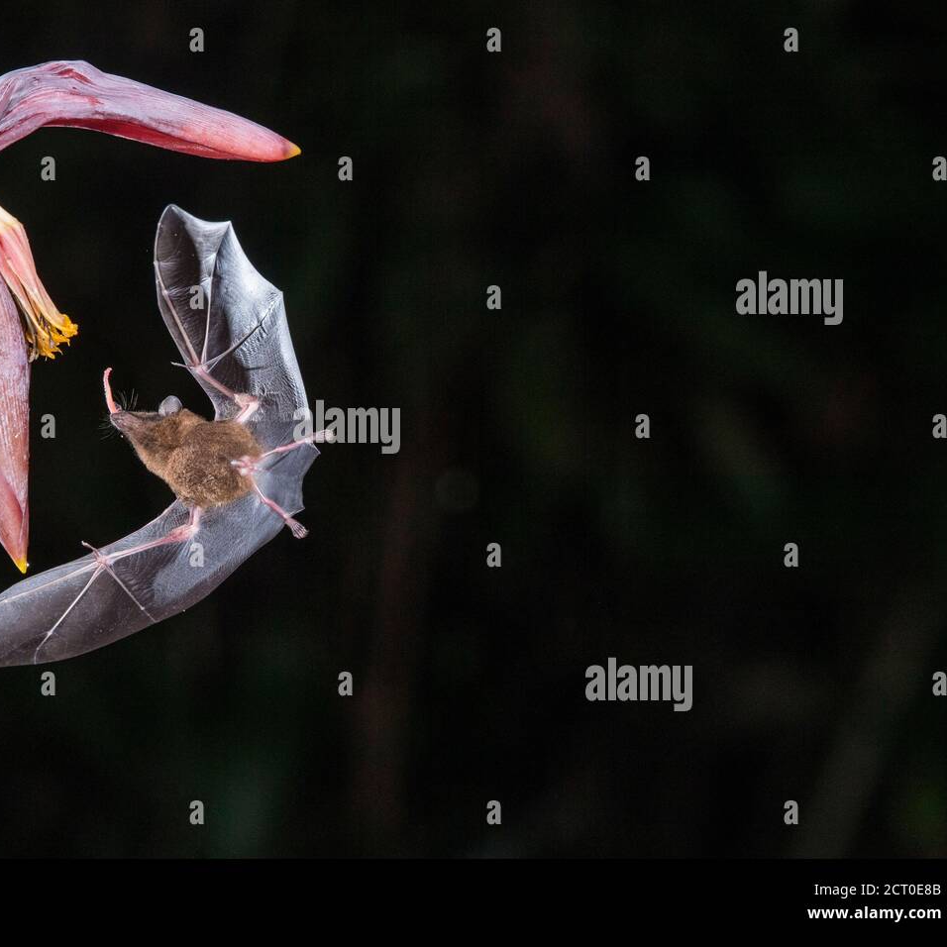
distance camera the bat at column 188, row 458
I need it in cm. Just the number.
Answer: 69.0
Which of the two, the spot at pixel column 13, row 290 or the spot at pixel column 184, row 572, is further from the camera?
Answer: spot at pixel column 184, row 572
Depth reading at the spot at pixel column 204, row 532? I need it in cm. Just the number.
Answer: 70.5
Please tell me the depth of the spot at pixel column 171, row 457 as seen from the camera. I need it in cm. Just the number.
Answer: 69.2
Give an estimate of the distance between the bat at column 188, row 458 and the spot at pixel column 204, row 532. I need it in cm. Just the number.
Answer: 3.5
Length of the straight line joining the spot at pixel column 171, row 457 and the spot at pixel column 13, row 290? I need it in cm. Just the number.
Answer: 11.4
